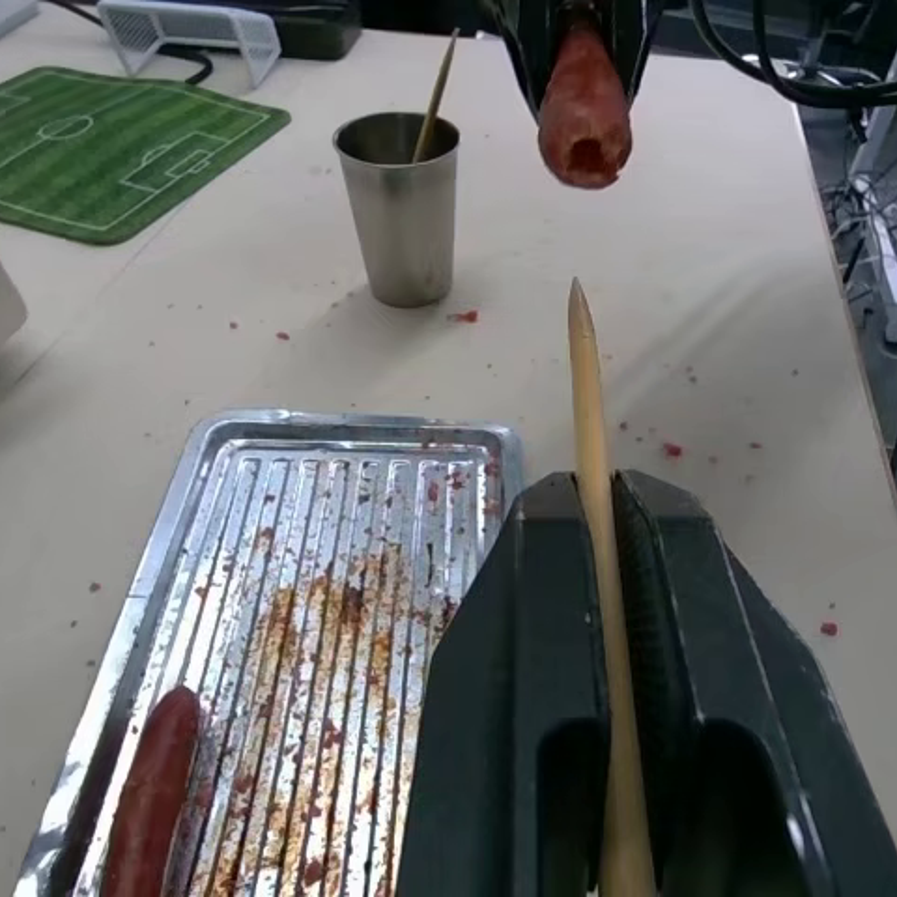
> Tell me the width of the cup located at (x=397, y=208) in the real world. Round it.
~5 cm
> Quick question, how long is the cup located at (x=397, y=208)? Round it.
~10 cm
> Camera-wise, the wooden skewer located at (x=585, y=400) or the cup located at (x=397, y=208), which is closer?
the wooden skewer
